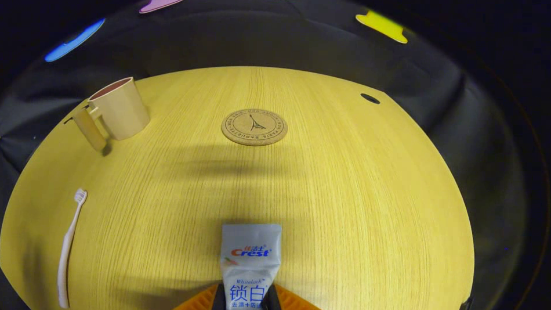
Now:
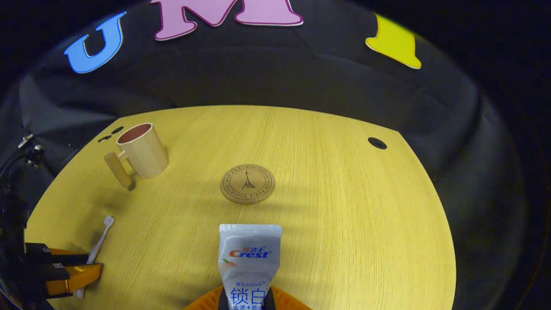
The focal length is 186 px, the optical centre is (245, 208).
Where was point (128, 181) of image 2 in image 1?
[102, 143]
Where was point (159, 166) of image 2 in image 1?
[140, 122]
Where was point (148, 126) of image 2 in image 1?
[127, 79]
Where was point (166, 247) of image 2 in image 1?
[164, 210]
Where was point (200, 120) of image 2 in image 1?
[179, 81]
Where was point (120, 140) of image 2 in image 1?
[93, 97]
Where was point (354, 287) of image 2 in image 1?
[401, 229]
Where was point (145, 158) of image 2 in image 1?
[122, 114]
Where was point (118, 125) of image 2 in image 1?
[85, 103]
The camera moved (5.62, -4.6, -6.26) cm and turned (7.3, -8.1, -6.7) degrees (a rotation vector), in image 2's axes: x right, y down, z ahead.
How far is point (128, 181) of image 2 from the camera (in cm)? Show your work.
Match in image 1: (102, 143)
Lens distortion: too large to triangulate
Estimated depth ≈ 30.0 cm
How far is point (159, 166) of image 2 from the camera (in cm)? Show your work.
Match in image 1: (140, 122)
Lens distortion: too large to triangulate
Estimated depth ≈ 33.8 cm
